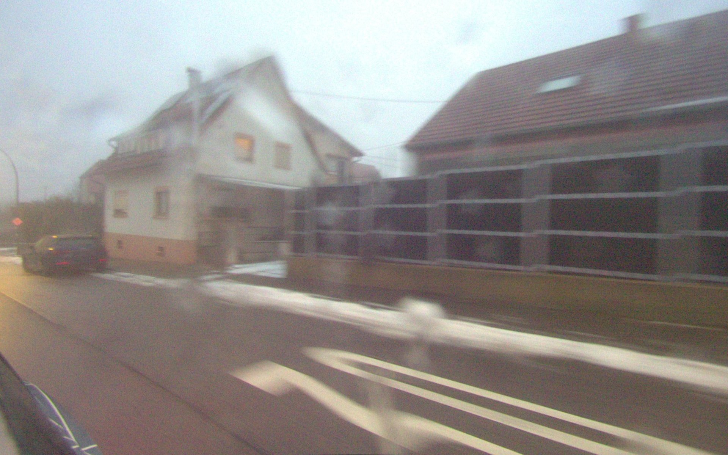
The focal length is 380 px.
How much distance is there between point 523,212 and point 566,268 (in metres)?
1.12

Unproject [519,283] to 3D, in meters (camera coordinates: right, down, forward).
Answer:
(2.75, 0.95, 6.47)

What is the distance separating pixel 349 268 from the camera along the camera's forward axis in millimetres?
8988

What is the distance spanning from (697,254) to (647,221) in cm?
69

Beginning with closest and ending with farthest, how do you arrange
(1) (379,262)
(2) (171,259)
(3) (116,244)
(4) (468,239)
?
(4) (468,239)
(1) (379,262)
(2) (171,259)
(3) (116,244)

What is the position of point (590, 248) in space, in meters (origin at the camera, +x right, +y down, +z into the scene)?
(3.60, 0.34, 5.87)

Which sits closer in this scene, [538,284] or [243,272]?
[538,284]

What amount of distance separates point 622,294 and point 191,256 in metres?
15.2

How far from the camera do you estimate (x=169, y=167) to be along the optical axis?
55.1ft

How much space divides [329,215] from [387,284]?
2.43m

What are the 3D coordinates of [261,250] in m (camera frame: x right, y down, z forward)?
(-3.77, 0.93, 14.66)

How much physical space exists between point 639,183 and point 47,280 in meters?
16.6

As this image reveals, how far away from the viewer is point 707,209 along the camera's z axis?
16.3 feet

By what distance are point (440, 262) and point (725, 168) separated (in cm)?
435

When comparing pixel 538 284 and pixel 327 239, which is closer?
pixel 538 284

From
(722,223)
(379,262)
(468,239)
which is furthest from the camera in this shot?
(379,262)

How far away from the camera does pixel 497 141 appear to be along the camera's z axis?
12.2m

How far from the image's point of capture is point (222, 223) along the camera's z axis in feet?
56.4

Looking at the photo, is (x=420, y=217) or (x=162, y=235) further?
(x=162, y=235)

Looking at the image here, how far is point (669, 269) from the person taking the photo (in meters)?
5.26

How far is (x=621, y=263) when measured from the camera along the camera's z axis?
18.4 feet

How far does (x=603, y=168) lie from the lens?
18.9 ft

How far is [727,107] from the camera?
8332 millimetres
